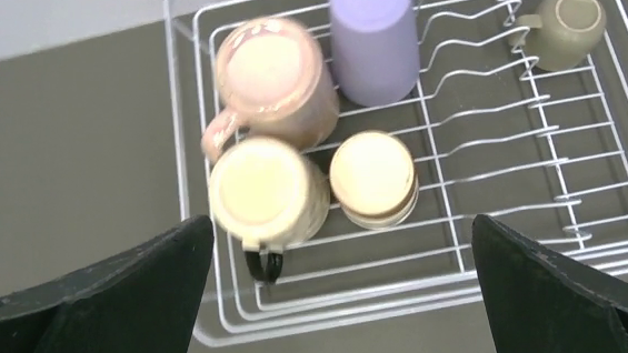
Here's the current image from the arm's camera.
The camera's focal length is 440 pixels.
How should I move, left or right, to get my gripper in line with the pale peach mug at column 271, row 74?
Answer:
left
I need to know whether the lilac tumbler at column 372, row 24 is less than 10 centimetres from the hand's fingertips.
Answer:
no
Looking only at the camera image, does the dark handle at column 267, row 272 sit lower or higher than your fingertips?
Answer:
lower
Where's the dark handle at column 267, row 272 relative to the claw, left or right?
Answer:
left
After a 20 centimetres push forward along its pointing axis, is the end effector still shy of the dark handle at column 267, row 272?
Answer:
no
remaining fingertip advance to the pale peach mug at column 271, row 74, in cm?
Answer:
17.9
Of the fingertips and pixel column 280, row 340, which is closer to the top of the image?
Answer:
the fingertips
